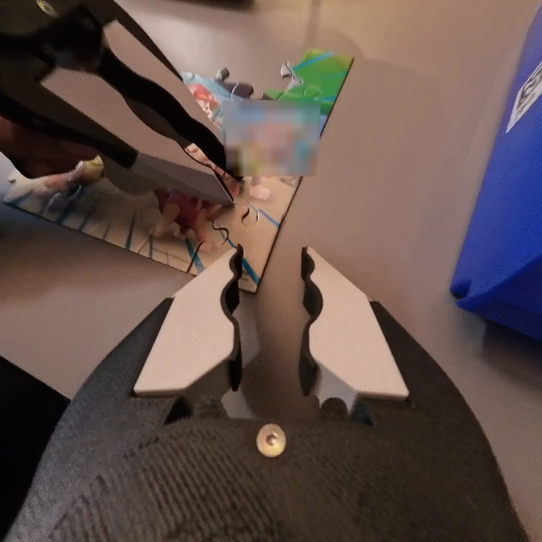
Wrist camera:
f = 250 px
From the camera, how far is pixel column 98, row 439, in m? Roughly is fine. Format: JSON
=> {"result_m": 0.05}
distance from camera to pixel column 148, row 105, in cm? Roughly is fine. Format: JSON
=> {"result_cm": 15}
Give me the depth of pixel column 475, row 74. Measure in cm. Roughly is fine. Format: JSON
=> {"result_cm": 20}
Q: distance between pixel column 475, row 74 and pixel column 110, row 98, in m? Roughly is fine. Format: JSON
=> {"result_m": 0.27}
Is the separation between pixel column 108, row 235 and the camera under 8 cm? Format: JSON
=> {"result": false}
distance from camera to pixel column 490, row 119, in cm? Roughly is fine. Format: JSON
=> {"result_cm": 18}
